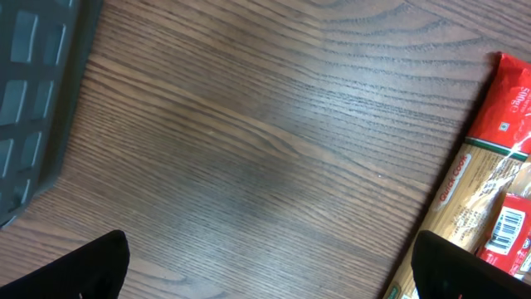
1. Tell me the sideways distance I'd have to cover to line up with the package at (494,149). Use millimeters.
168 mm right
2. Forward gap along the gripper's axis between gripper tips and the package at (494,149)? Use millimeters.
106 mm
